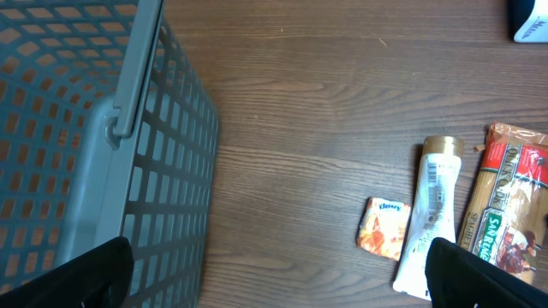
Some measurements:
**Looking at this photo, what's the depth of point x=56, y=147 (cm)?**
41.1

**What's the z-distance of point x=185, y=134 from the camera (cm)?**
30.4

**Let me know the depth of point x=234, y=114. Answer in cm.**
46.8

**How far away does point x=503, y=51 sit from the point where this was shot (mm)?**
423

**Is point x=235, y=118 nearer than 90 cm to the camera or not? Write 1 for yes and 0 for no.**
1

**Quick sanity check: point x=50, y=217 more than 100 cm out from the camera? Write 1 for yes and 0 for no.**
0

